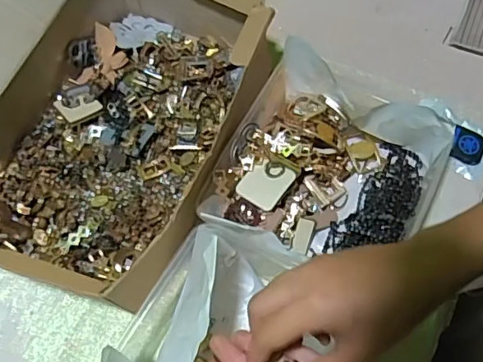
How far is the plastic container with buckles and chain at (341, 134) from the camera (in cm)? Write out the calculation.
Opposite edges: (242, 124), (425, 216)
Physical span ≈ 21.0 cm
Apparent span = √((425 - 242)² + (216 - 124)²) = 205 px
Focal length ≈ 500 px
Depth = focal length × physical span / apparent span = 500 × 21.0 / 205 = 51.2 cm
